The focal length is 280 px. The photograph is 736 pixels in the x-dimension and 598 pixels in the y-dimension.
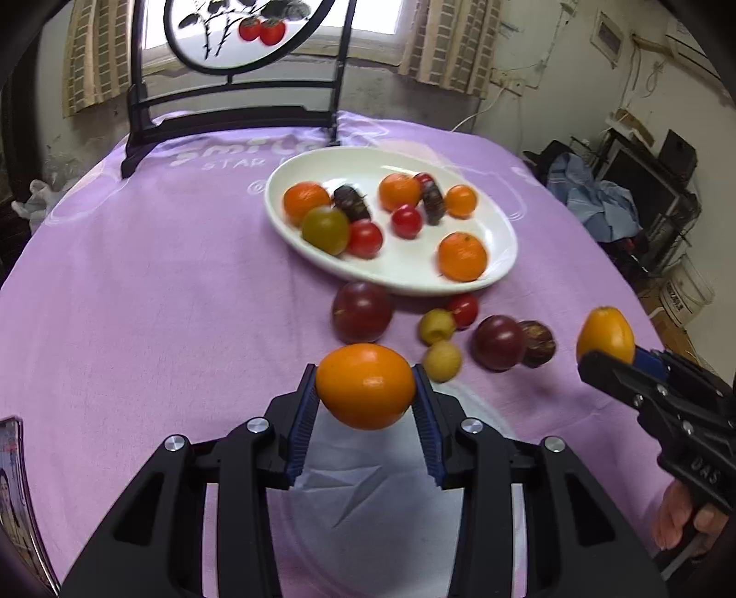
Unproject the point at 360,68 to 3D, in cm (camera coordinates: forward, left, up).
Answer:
(76.7, 1.1, 84.9)

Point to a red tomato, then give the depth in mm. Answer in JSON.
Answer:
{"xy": [463, 309], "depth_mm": 201}

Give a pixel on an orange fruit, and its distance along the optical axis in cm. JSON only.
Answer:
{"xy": [365, 385], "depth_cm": 9.6}

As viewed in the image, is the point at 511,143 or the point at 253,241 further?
the point at 511,143

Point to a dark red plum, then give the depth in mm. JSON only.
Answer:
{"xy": [361, 312], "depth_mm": 168}

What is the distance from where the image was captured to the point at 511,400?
0.586 ft

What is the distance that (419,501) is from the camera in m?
0.129

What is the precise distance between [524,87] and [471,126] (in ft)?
1.207

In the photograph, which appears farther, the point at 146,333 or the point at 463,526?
the point at 146,333

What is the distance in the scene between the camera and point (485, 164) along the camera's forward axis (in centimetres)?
44.6

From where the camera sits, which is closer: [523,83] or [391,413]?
[391,413]

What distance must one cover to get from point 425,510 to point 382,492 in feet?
0.092

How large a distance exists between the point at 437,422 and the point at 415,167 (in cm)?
34.6

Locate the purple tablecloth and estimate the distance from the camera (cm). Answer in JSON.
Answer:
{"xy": [137, 299], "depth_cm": 17.4}

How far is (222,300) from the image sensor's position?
0.191 meters

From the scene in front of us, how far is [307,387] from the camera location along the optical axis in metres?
0.102

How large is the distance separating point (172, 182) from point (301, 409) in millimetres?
344

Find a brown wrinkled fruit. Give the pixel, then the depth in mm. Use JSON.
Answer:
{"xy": [536, 343], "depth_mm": 191}

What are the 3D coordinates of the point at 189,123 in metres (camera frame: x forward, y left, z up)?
(0.331, 0.287, 0.297)

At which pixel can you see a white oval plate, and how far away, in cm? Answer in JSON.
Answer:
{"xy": [501, 229], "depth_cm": 27.9}

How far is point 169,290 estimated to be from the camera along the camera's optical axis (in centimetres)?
18.5

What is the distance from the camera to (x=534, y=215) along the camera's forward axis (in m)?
0.364

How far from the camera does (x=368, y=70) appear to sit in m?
0.774
